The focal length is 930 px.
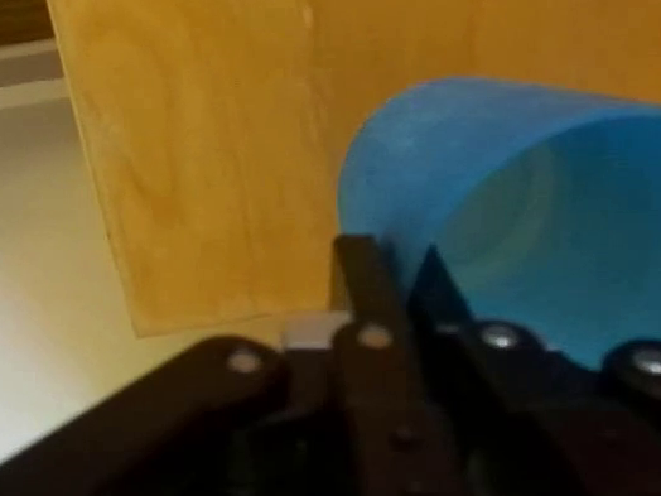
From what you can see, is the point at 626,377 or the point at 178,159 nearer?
the point at 626,377

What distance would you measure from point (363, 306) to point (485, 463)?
30 millimetres

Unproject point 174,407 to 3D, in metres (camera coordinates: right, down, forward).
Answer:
(-0.019, 0.019, 0.109)

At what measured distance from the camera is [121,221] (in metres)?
0.272

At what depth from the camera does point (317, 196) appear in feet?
0.912

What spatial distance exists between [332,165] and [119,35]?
7.3cm

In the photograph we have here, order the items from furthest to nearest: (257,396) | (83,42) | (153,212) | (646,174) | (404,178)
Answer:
(153,212), (83,42), (646,174), (404,178), (257,396)

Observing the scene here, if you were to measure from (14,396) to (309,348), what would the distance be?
306mm

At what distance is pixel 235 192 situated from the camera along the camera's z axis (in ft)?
0.899

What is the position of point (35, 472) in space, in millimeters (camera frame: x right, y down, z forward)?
(-31, 24, 96)

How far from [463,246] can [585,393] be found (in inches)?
4.19

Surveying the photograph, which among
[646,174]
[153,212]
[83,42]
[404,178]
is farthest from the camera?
[153,212]

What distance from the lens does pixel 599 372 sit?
0.131 meters

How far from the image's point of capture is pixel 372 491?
0.302 ft

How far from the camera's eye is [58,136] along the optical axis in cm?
75.1

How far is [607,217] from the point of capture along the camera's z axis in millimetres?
204

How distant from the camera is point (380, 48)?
0.261 meters

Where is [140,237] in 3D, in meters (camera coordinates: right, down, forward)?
(-0.058, -0.003, 0.275)

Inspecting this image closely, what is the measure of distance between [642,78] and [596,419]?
0.187 m

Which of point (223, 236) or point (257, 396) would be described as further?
point (223, 236)

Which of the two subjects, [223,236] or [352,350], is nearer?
[352,350]

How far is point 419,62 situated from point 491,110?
0.305ft

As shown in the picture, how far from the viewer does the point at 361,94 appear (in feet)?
0.874
